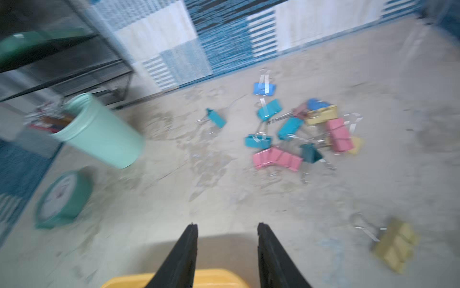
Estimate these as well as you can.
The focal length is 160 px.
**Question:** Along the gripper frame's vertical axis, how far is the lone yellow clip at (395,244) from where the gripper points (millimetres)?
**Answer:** Down 102 mm

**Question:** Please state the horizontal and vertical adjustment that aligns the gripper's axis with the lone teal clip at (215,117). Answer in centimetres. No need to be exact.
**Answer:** Left 3 cm and down 3 cm

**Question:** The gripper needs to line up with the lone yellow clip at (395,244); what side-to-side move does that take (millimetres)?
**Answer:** Right 203 mm

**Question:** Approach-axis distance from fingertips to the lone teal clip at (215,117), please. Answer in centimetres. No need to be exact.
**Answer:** 29 cm

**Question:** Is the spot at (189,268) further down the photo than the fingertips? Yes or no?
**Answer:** Yes

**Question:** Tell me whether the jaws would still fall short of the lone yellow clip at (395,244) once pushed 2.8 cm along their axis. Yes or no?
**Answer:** Yes

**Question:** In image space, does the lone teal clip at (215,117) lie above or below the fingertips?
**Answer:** Above

